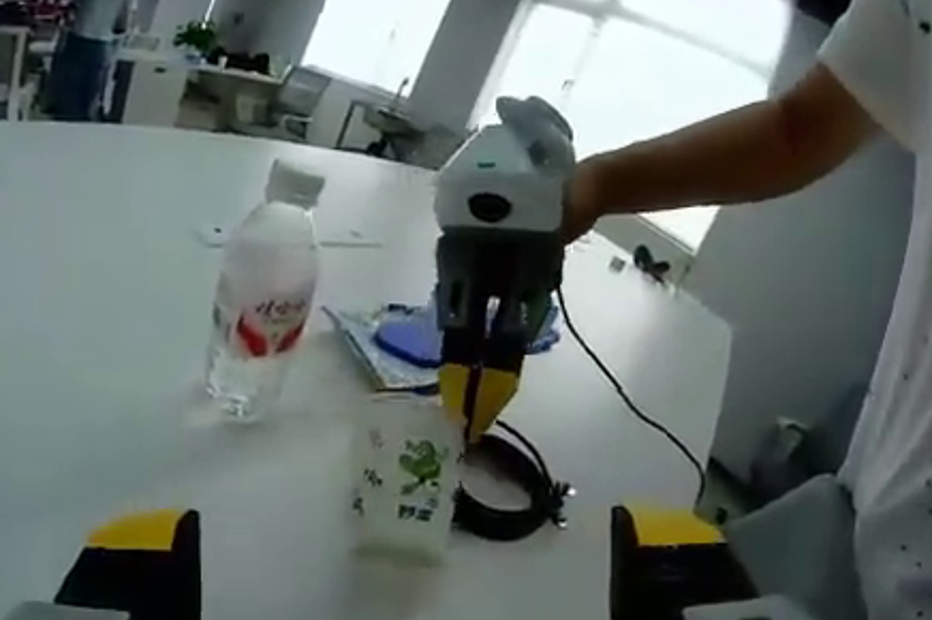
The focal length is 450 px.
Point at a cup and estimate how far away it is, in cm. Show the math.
Position in the image: (407, 475)
Opposite edges: (357, 472), (457, 481)
Span in pixels = sqrt((457 - 357)^2 + (481 - 472)^2) = 100 px
Real span: about 5.2 cm
Depth = focal length * real span / span in pixels = 450 * 5.2 / 100 = 23.4 cm
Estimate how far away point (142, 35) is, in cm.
299.6
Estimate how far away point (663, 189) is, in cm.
28.1
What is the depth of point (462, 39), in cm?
285.9
